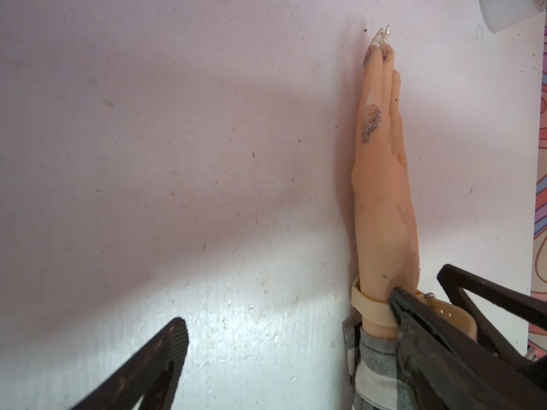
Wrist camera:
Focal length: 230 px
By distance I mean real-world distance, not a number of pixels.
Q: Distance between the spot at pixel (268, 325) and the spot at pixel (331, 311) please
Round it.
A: roughly 0.06 metres
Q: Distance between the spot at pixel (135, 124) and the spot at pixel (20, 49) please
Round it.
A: roughly 0.04 metres
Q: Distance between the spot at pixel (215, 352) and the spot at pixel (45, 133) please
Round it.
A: roughly 0.13 metres
